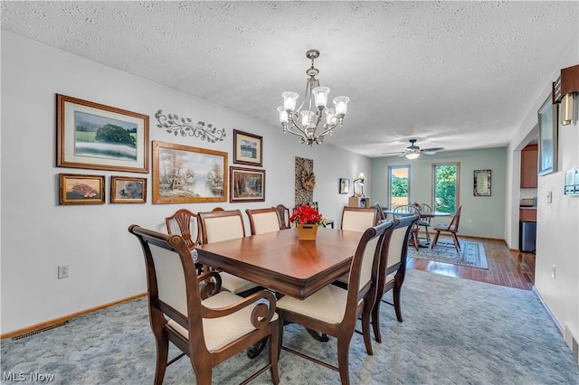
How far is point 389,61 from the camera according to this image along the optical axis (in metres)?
2.34

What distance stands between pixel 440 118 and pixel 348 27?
300 cm

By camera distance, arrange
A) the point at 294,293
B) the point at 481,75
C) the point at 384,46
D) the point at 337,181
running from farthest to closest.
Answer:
the point at 337,181
the point at 481,75
the point at 384,46
the point at 294,293

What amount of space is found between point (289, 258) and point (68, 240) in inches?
83.7

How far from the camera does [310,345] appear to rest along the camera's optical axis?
196 cm

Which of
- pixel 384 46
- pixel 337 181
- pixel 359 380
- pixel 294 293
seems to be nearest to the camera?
pixel 294 293

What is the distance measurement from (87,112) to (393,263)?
10.3 ft

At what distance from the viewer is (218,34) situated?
1979 millimetres

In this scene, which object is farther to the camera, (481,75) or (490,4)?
(481,75)

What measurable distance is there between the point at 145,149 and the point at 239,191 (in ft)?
4.73

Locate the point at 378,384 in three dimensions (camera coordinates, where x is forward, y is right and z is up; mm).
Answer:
(1559, 556, -1200)

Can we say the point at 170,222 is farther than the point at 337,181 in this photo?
No

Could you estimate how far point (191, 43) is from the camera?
2111 mm

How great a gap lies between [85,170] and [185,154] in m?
1.05

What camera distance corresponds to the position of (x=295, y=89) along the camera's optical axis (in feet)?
9.83

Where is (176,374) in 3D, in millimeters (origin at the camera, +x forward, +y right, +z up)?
(1631, -736, -1191)

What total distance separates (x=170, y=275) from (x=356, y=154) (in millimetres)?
7084

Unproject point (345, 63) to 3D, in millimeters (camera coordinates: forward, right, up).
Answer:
(2369, 528, 1223)

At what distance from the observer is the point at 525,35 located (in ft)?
6.29

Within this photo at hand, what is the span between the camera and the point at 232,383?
5.11 ft

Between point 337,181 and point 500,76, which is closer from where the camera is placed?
point 500,76

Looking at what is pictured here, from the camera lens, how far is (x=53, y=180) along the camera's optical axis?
2219mm

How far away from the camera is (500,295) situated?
2.90 meters
